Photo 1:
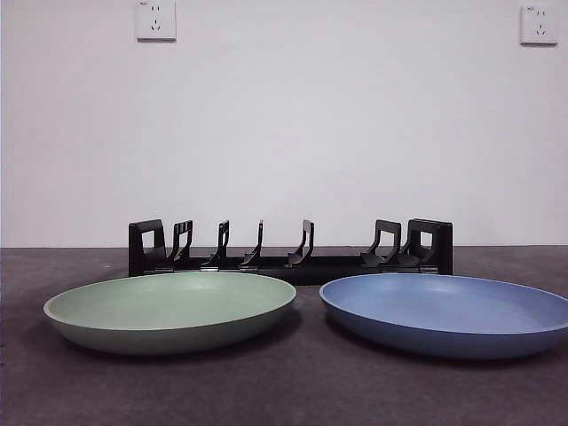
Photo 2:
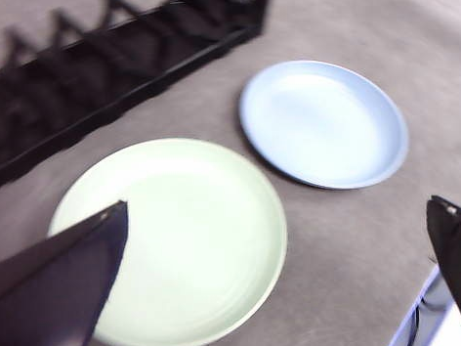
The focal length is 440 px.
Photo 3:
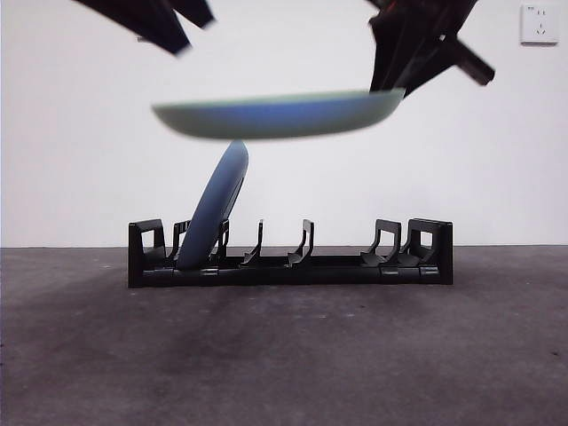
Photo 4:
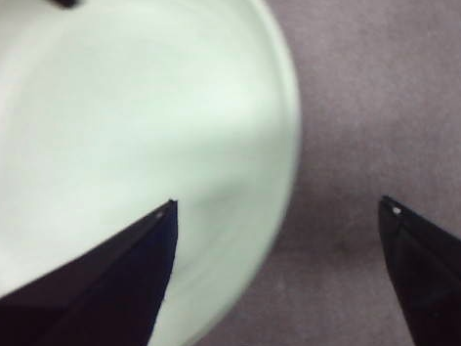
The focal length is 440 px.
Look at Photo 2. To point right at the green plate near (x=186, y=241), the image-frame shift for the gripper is down.
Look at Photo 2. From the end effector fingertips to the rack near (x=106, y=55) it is 14.7 inches.
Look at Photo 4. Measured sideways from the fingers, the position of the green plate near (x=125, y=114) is 3.1 inches to the left.
